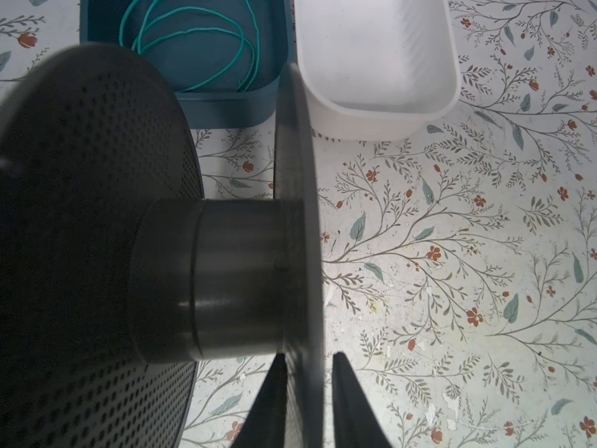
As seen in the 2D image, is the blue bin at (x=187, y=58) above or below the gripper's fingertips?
above

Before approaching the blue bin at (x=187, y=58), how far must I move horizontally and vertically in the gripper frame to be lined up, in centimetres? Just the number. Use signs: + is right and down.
(-13, -12)

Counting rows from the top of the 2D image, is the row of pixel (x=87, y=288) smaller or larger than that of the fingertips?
smaller

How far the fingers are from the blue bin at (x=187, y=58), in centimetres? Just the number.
31

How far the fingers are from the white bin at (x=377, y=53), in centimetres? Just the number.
35

